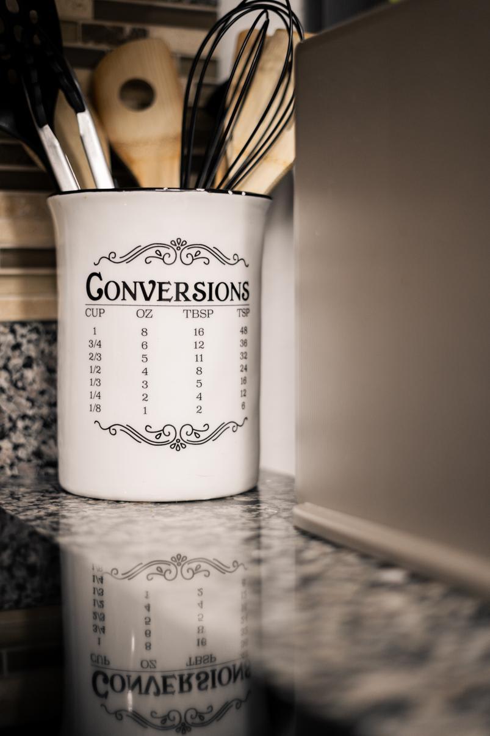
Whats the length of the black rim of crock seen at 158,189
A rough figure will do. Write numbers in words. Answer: thirteen centimetres
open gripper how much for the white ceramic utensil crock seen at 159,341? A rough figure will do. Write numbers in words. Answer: twelve centimetres
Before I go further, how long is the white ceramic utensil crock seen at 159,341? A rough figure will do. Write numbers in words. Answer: eighteen centimetres
